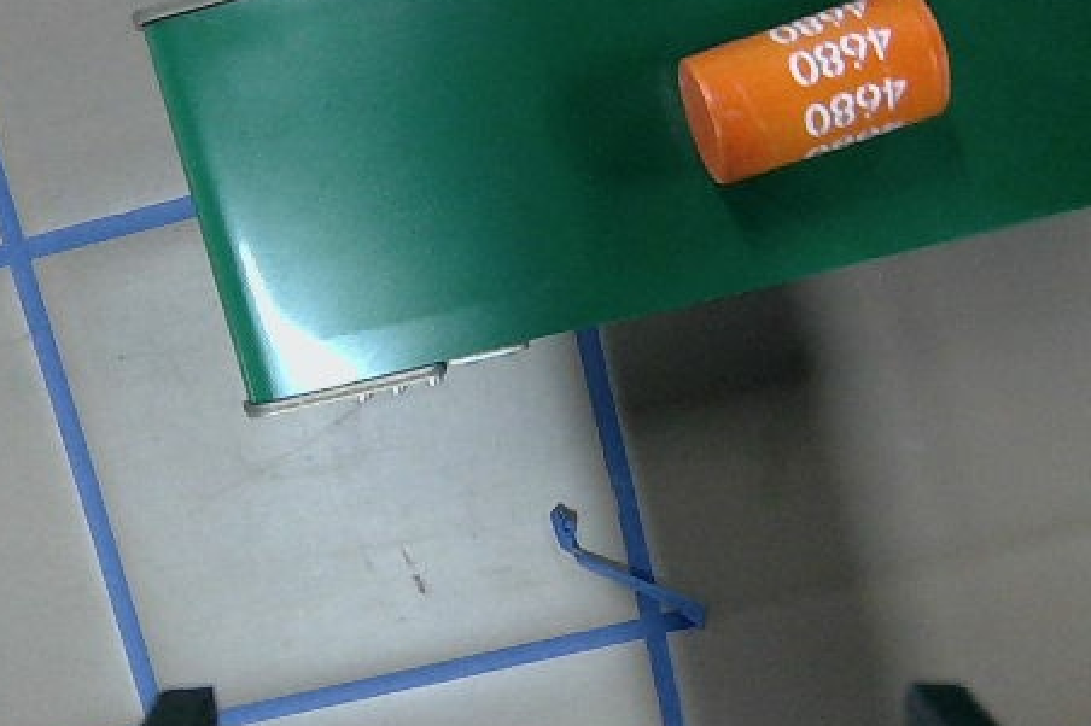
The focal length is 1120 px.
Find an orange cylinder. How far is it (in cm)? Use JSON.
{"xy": [850, 73], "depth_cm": 36.9}
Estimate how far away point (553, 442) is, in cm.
50.8
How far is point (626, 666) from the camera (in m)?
0.524
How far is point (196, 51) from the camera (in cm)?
41.4
